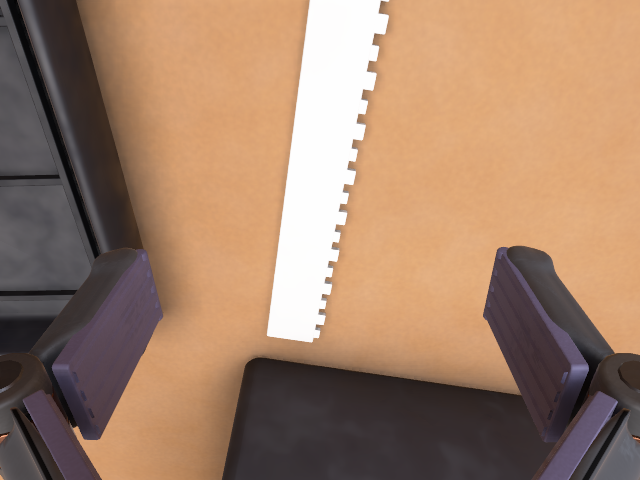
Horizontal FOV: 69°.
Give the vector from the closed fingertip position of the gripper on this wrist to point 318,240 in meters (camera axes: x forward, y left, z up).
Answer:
(0.254, 0.002, 0.012)

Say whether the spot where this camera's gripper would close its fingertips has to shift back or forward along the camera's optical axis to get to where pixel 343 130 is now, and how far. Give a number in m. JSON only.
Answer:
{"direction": "forward", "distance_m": 0.204}

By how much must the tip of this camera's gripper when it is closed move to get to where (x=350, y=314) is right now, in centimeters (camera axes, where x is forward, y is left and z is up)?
(30.2, -2.8, -5.8)

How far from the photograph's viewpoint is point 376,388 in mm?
457

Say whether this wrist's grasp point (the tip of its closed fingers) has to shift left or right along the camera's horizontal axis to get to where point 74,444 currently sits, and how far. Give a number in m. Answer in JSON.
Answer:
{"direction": "left", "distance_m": 0.042}

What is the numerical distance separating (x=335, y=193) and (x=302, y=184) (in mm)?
27

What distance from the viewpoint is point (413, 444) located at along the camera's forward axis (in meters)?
0.41

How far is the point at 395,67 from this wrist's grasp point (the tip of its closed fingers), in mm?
233

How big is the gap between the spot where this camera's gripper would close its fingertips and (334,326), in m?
0.32

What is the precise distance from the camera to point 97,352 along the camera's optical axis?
10.3cm

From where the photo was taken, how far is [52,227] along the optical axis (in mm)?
384

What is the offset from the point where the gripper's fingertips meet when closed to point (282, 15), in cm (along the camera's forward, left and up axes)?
(17.0, 2.5, 15.9)

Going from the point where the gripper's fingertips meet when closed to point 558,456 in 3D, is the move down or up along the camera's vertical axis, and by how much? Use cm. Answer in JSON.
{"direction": "down", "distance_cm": 2.3}

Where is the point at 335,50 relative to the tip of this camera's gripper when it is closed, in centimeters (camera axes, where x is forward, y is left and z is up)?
(17.6, -1.0, 13.9)

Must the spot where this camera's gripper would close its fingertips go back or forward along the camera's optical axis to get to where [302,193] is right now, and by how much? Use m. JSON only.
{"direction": "forward", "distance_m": 0.232}

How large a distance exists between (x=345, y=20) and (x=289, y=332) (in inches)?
10.81

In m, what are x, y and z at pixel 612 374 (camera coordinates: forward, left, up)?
(0.088, -0.055, -0.025)

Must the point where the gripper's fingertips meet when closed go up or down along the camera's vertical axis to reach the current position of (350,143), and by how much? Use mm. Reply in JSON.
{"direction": "up", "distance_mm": 83}

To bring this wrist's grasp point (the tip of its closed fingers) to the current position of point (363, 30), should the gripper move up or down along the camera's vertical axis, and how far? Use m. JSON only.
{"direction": "up", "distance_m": 0.149}

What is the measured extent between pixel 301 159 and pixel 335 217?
56 mm
